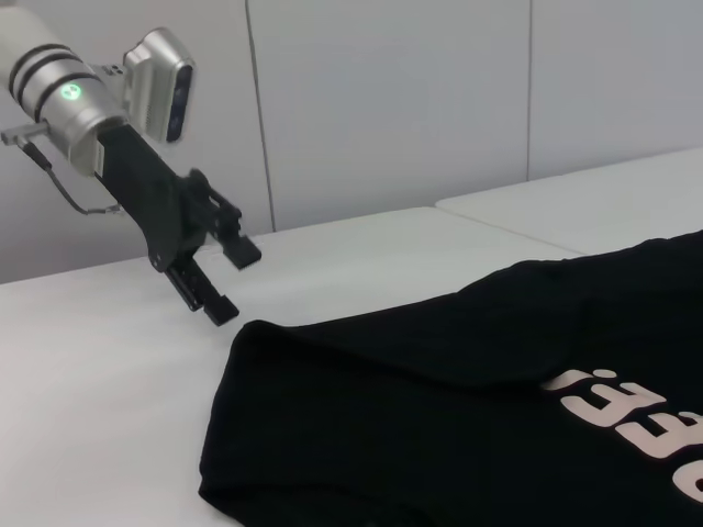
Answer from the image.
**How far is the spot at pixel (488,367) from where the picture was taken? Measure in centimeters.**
43.8 centimeters.

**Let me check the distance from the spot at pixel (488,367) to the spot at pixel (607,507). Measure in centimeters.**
14.4 centimeters.

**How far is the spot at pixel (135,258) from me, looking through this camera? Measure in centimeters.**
81.2 centimeters.

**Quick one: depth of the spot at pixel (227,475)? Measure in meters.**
0.344 meters.

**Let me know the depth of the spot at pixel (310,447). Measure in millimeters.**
365 millimeters.

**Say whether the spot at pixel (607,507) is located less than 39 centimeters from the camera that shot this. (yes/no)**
Yes.

